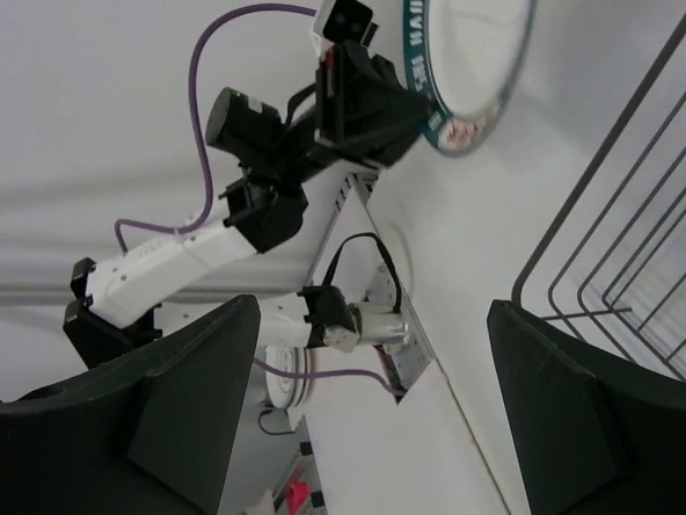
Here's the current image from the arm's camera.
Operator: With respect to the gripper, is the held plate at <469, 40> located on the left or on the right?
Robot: right
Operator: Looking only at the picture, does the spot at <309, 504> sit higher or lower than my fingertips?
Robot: lower
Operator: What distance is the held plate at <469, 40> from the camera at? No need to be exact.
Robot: 28 cm
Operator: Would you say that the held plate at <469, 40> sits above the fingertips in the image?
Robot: yes
